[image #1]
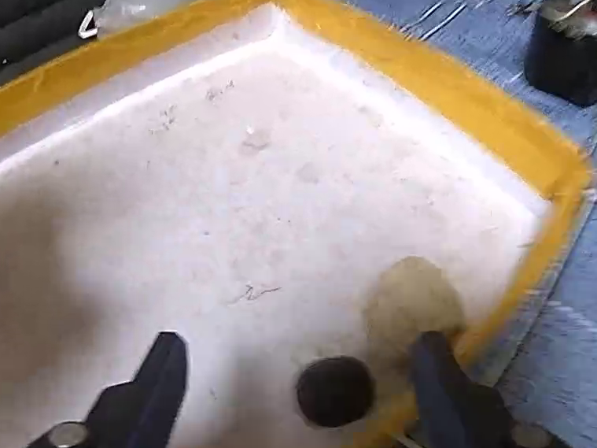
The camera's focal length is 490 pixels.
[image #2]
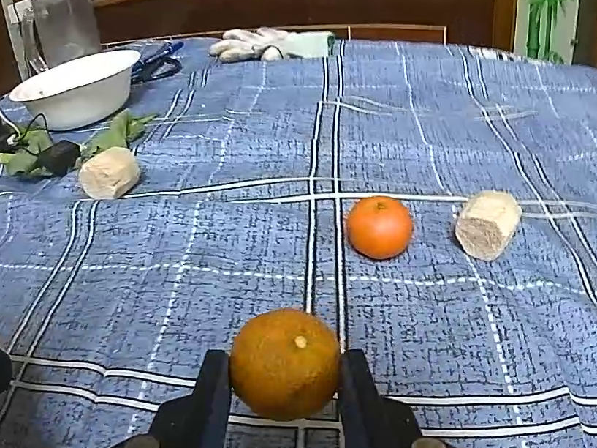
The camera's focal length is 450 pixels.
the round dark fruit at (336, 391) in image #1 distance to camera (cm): 14.8
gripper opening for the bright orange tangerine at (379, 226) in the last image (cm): 3.6
